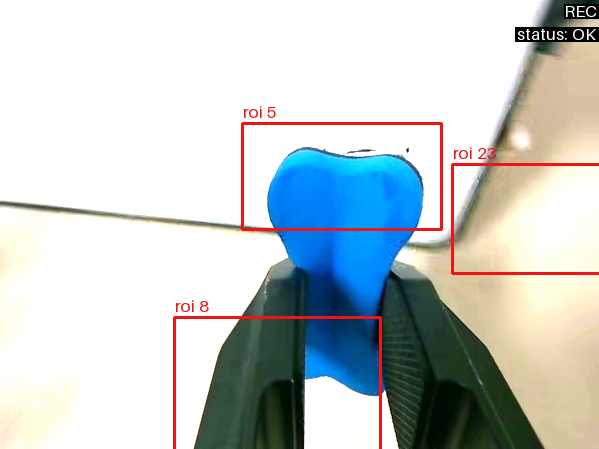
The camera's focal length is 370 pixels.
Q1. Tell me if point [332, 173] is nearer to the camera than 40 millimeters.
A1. no

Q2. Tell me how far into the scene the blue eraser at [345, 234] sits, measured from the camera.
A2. 78 millimeters

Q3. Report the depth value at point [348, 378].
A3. 90 millimeters

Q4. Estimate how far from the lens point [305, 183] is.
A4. 77 millimeters

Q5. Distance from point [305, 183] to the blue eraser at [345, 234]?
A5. 14 millimeters

